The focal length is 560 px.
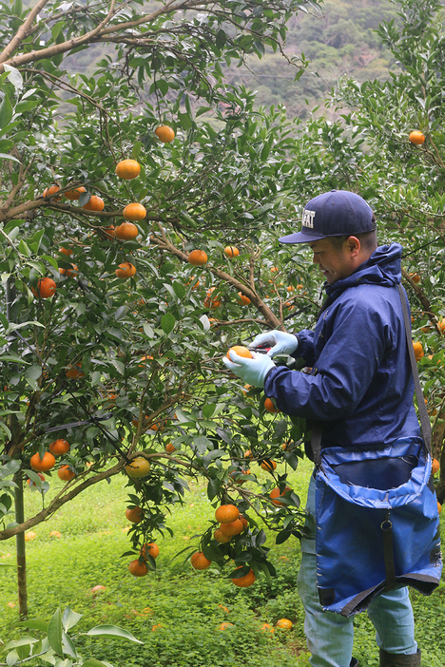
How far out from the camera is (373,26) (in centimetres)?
3066

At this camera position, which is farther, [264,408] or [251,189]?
[251,189]

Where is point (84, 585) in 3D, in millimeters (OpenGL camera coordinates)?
(-885, -1615, -3559)

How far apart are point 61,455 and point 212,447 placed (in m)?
0.68

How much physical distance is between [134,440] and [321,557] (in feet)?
2.37

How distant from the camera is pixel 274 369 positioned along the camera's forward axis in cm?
157

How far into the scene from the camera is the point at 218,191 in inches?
96.0

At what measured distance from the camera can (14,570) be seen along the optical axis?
4.11 metres

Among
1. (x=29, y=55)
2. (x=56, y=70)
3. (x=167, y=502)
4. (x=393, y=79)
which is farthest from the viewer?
(x=393, y=79)

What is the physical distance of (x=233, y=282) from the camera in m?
2.58

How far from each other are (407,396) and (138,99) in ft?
5.73

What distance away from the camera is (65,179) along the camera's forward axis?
2.05 meters

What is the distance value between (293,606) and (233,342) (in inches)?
62.6

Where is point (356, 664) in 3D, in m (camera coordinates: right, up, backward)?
(0.42, -1.03, -1.74)

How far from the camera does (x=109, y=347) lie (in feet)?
6.62

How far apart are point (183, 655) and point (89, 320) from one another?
1.64 metres

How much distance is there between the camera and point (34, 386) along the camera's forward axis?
5.10 ft

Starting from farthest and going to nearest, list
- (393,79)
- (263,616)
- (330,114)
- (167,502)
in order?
1. (330,114)
2. (393,79)
3. (263,616)
4. (167,502)

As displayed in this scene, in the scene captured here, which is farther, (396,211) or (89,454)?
(396,211)

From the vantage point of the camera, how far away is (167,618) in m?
2.95

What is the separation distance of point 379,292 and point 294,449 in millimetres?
627

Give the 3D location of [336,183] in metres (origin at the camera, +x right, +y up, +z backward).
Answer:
(0.71, 0.93, -3.46)

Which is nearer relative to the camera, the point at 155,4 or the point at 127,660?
the point at 127,660
